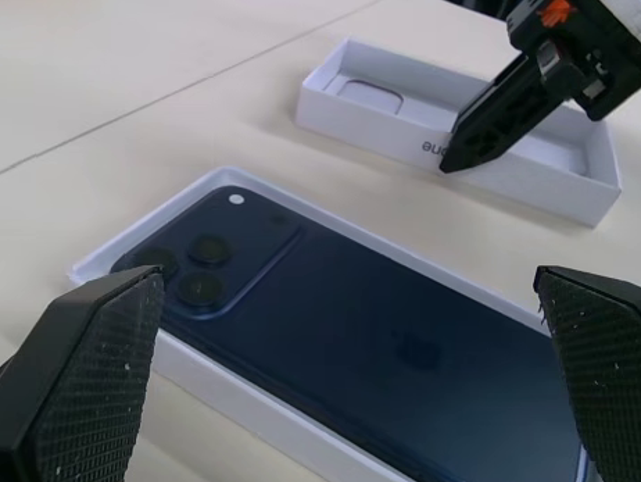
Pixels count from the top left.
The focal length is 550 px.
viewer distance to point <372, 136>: 11.6 inches
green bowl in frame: NO
